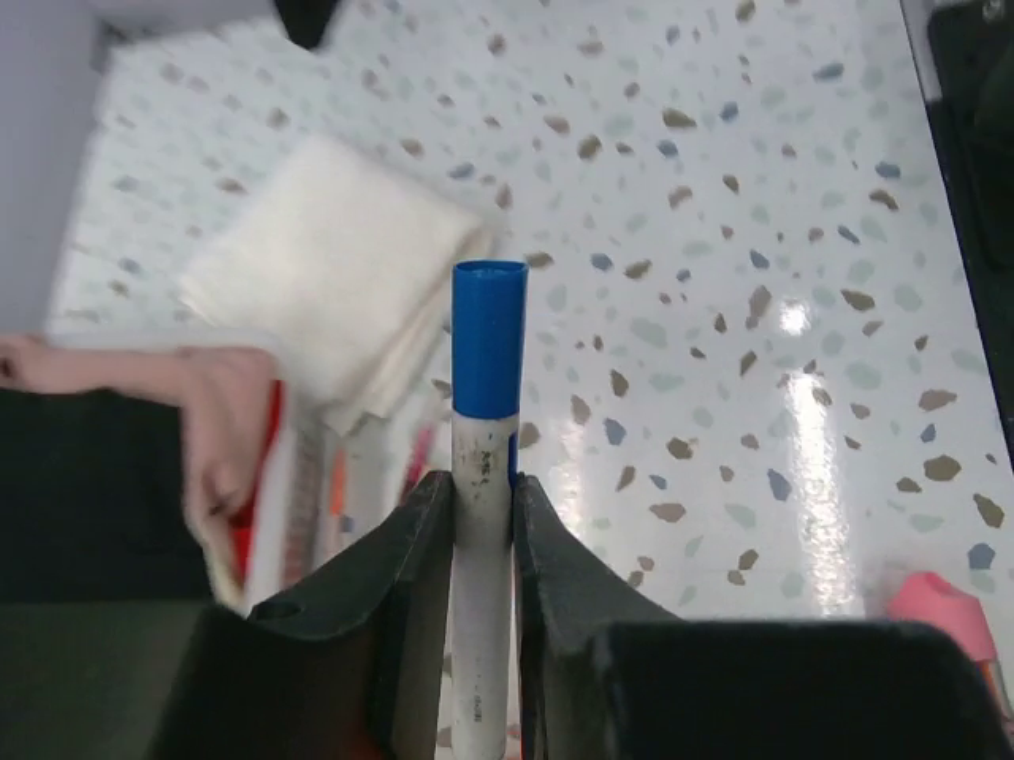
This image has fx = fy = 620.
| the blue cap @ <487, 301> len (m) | 0.032 |
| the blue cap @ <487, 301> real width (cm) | 1.4 |
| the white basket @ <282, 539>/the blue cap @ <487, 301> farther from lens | white basket |
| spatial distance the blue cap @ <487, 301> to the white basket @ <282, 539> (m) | 0.248 |
